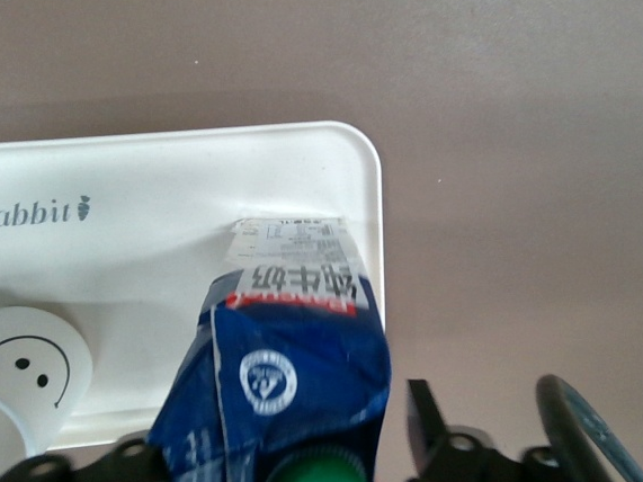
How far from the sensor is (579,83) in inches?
11.27

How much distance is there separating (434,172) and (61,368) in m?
0.275

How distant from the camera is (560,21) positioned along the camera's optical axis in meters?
0.274

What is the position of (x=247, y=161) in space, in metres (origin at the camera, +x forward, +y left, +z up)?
(0.284, 0.048, 0.051)

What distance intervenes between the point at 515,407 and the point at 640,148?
8.92 inches

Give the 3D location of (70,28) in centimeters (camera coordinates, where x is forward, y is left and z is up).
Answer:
(25.9, 14.8, 12.5)

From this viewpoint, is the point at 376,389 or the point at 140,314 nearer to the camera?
the point at 376,389

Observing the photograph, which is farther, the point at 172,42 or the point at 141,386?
the point at 141,386

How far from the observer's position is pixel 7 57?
0.858 ft

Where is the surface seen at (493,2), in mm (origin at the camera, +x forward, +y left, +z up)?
(268, -109, 151)

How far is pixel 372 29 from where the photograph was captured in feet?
0.882

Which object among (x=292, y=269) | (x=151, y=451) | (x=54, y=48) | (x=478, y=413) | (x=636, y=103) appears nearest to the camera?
(x=151, y=451)

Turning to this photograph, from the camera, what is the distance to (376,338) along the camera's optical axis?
0.142 m

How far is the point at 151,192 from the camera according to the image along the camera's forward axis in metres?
0.286

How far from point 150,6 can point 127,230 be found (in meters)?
0.139

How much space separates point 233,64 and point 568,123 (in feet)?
0.750

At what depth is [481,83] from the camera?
0.283 meters

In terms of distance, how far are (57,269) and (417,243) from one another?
0.812 feet

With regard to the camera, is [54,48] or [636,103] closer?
[54,48]

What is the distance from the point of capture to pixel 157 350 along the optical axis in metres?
0.321

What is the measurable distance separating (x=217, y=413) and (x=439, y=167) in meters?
0.230

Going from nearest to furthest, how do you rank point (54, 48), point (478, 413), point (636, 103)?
point (54, 48) < point (636, 103) < point (478, 413)

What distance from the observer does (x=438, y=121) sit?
288mm
